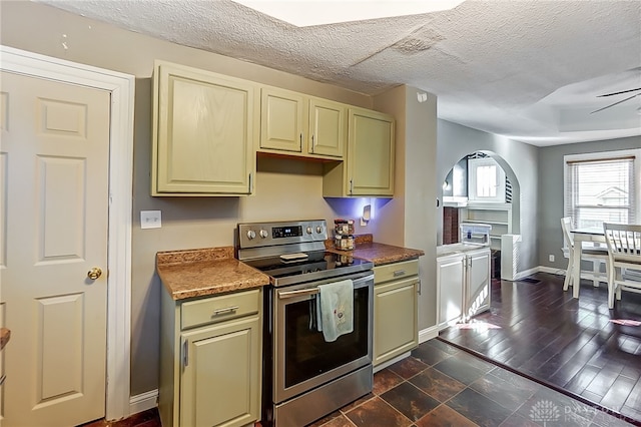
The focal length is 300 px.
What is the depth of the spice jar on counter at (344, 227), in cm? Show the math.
Edge pixels: (334, 226), (354, 226)
True size ≈ 17.8 cm
Size in the image = 354 - 334 = 20 px
Distance = focal length · true size / size in the image = 300 · 17.8 / 20 = 267.0 cm
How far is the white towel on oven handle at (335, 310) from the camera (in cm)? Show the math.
Edge pixels: (331, 282), (335, 340)
True size ≈ 36.4 cm
Size in the image = √((335 - 331)² + (340 - 282)²) = 58 px
Distance = focal length · true size / size in the image = 300 · 36.4 / 58 = 188.3 cm
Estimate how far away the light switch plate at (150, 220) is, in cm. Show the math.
Edge pixels: (140, 219), (161, 219)
True size ≈ 14.0 cm
Size in the image = 161 - 140 = 21 px
Distance = focal length · true size / size in the image = 300 · 14.0 / 21 = 200.0 cm
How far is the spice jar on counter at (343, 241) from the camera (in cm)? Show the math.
Edge pixels: (333, 242), (354, 242)
True size ≈ 18.0 cm
Size in the image = 354 - 333 = 21 px
Distance = focal length · true size / size in the image = 300 · 18.0 / 21 = 257.1 cm
